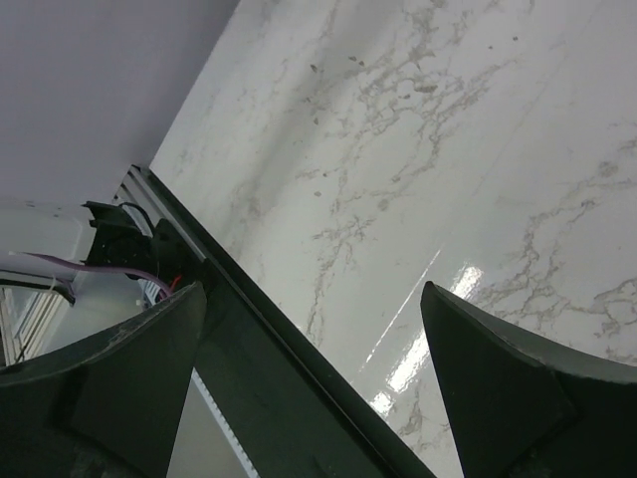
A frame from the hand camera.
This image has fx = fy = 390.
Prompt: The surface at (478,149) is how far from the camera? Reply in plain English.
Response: The surface at (478,149) sits 367 millimetres from the camera.

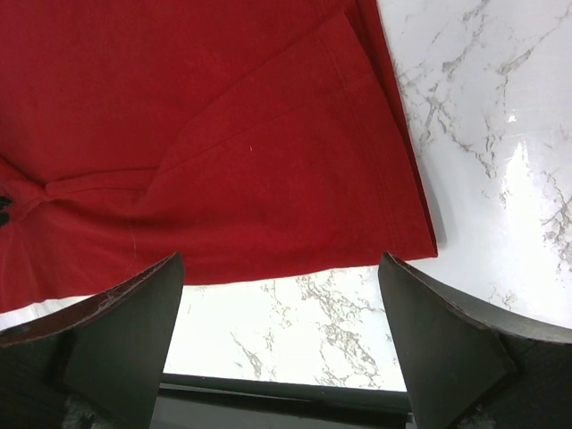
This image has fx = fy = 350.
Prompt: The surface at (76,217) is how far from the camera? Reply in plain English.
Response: The surface at (76,217) sits 371 millimetres from the camera.

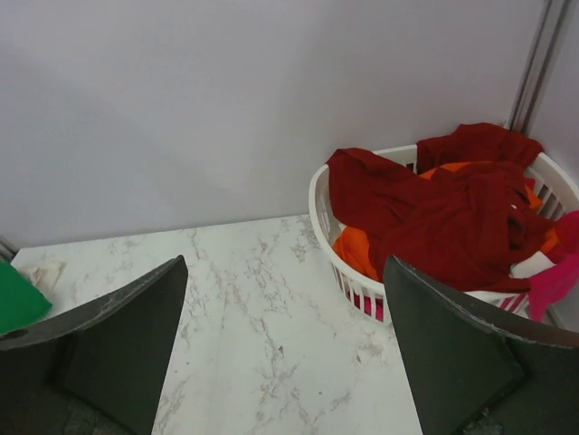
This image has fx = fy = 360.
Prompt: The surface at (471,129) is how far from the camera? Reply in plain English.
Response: The surface at (471,129) sits 628 millimetres from the camera.

